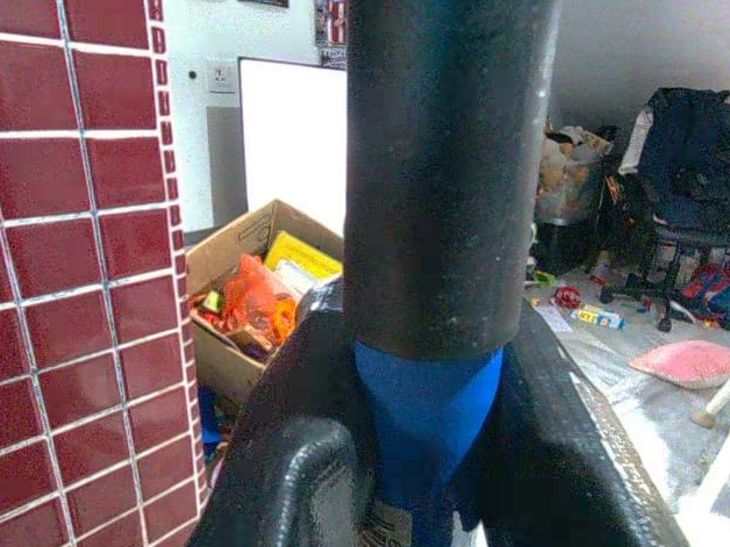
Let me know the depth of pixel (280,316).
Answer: Approx. 83.7 cm
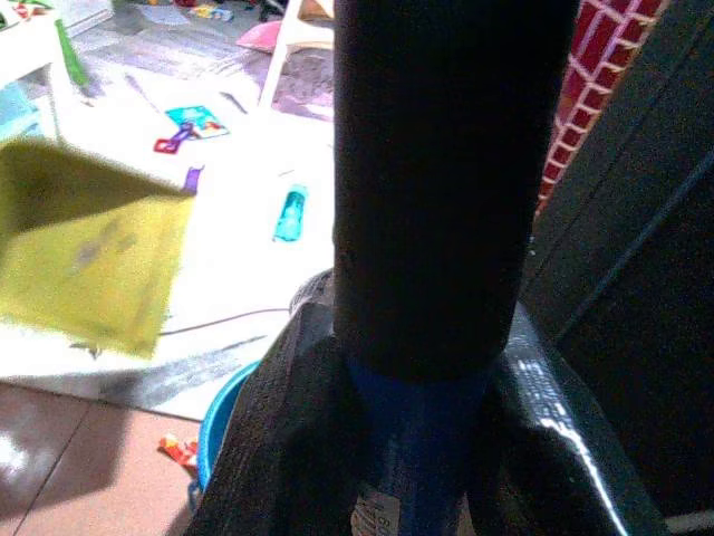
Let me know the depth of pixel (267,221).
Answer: Approx. 132.2 cm
